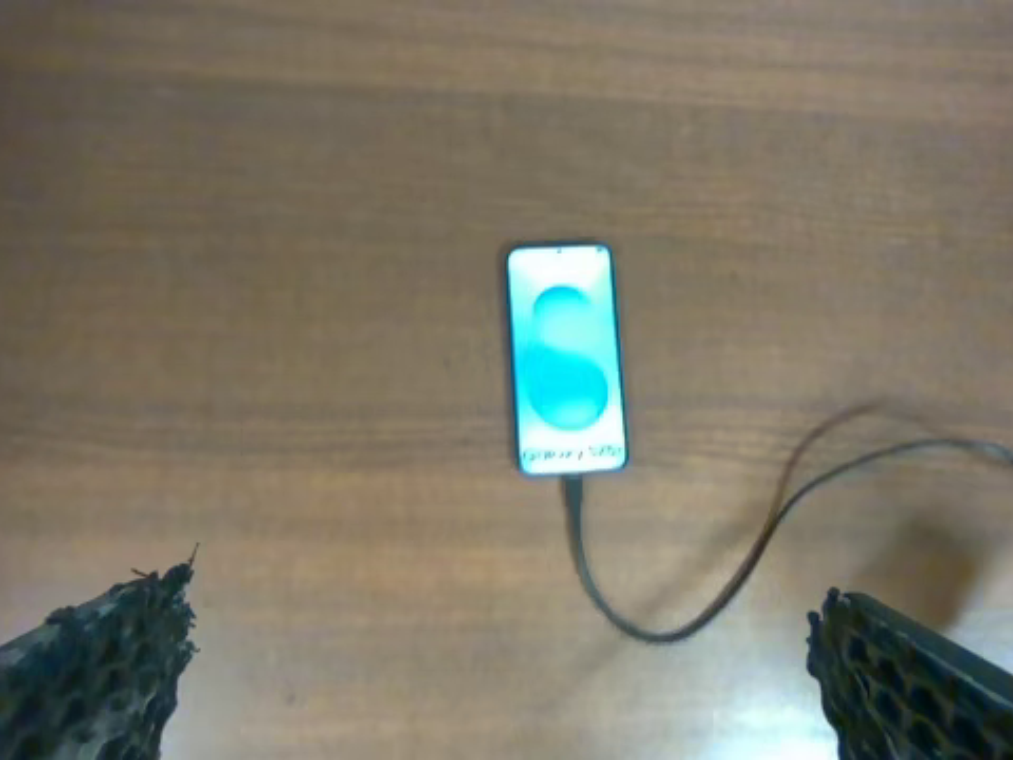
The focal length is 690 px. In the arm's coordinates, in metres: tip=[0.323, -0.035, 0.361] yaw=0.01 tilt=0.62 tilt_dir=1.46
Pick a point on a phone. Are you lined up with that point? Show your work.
Phone: at (560, 273)
Where the gripper would land if it went straight down: (461, 518)
Offset right in the image ≈ 0.065 m
Offset up in the image ≈ 0.171 m
Image right, in the arm's axes = (cos(yaw), sin(yaw)) = (cos(0.01), sin(0.01)) = (1.000, 0.010)
Image up, in the arm's axes = (-sin(yaw), cos(yaw)) = (-0.010, 1.000)
Move = offset right × image right + offset up × image up = 0.065 × (1.000, 0.010) + 0.171 × (-0.010, 1.000) = (0.063, 0.172) m
New position = tip + move = (0.323, -0.035) + (0.063, 0.172) = (0.386, 0.137) m
Length of the move = √(0.063² + 0.172²) = 0.183 m
Lined up (within 0.02 m)? 0.183 ≥ 0.02, so no
